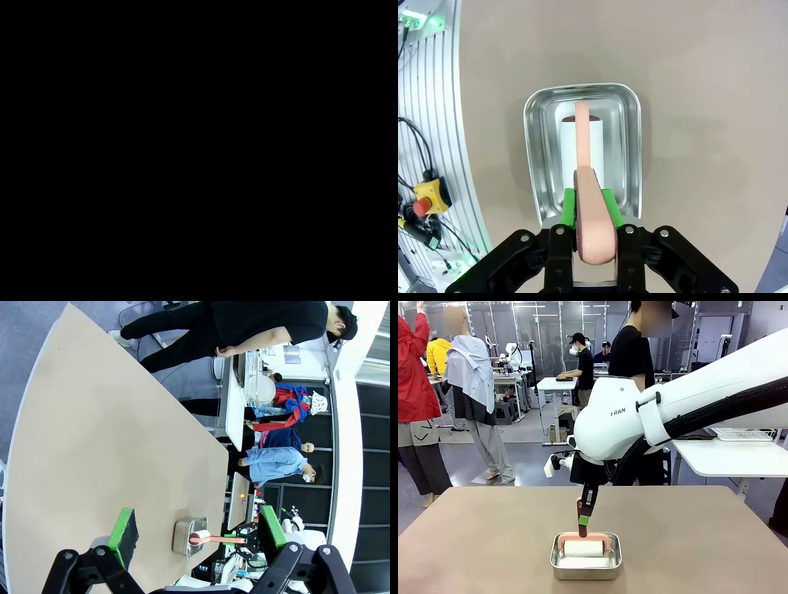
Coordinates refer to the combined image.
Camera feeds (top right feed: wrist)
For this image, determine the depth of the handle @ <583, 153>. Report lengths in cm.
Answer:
17.7 cm
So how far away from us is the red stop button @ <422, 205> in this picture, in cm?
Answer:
37.7 cm
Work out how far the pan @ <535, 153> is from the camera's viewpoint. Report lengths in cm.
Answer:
26.1 cm
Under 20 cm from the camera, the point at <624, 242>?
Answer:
yes
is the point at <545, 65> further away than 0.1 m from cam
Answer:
yes
